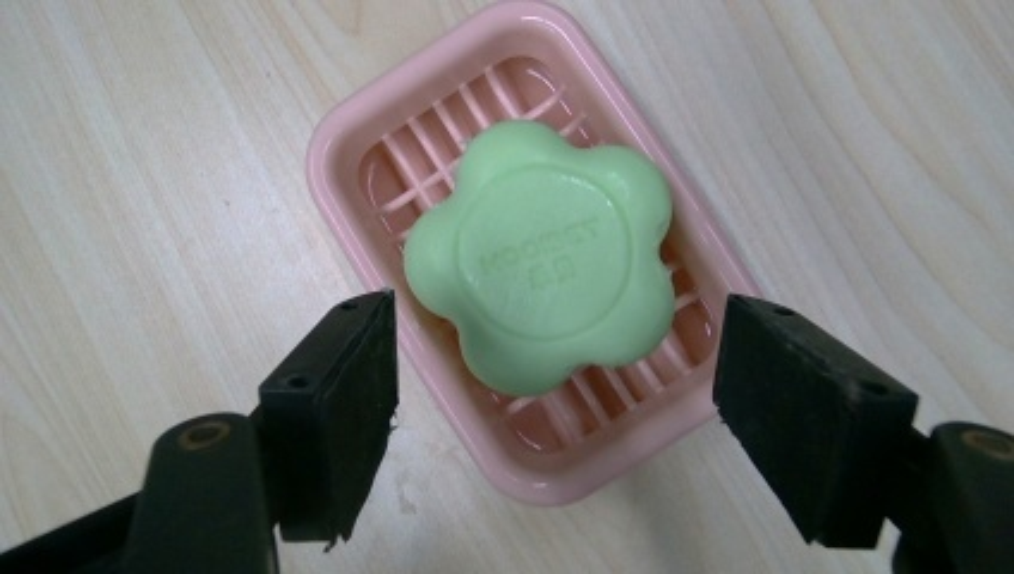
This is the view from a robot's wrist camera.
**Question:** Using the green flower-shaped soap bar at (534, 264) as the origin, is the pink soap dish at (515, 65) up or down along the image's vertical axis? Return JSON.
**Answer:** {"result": "up"}

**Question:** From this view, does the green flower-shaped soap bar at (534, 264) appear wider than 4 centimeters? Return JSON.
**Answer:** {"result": true}

